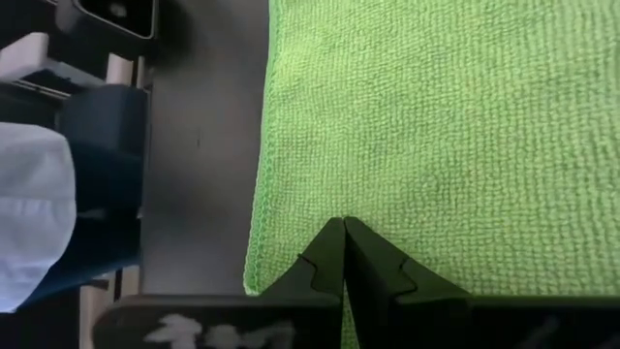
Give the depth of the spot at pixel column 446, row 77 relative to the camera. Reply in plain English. The camera sees the spot at pixel column 446, row 77 at a depth of 9.8 centimetres.
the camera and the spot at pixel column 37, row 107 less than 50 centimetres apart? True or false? false
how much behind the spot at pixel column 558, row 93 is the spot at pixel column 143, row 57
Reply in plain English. Taking the spot at pixel column 558, row 93 as the reference, the spot at pixel column 143, row 57 is farther away by 12.6 centimetres.
